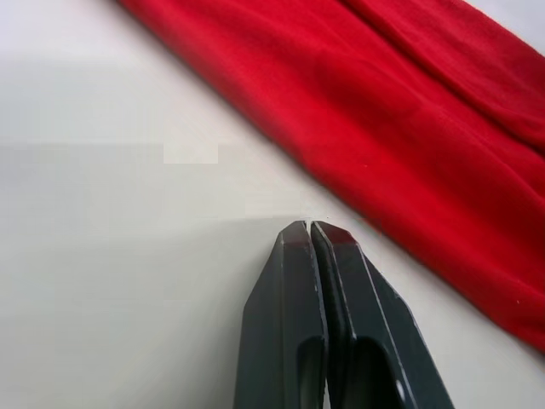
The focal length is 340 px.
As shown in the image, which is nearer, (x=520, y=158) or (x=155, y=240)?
(x=155, y=240)

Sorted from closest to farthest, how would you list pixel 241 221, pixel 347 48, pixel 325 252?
pixel 325 252 → pixel 241 221 → pixel 347 48

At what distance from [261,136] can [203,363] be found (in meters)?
0.072

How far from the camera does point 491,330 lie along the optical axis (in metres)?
0.108

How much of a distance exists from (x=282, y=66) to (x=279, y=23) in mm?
21

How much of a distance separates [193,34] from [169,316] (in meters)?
0.095

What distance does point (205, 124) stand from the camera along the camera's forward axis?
0.384 feet

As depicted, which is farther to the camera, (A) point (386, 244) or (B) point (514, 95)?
(B) point (514, 95)

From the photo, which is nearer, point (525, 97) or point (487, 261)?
point (487, 261)

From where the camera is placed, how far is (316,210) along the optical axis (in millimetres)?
109

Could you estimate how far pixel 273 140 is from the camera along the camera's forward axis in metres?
0.115

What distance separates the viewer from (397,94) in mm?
121

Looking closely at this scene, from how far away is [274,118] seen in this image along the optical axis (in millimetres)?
113

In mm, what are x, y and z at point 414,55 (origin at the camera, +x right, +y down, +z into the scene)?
(66, -69, 154)

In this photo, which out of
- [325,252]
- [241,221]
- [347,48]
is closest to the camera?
[325,252]

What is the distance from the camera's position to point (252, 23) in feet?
0.407

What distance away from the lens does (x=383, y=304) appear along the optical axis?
0.206 ft

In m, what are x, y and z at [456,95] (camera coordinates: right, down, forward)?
(0.084, -0.049, 0.152)

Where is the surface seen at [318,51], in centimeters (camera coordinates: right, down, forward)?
(1.7, -5.8, 12.6)

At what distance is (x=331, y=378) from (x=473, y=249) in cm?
7.5

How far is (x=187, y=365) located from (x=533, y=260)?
0.388ft

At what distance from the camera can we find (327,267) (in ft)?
0.230

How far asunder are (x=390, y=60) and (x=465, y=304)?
0.347ft
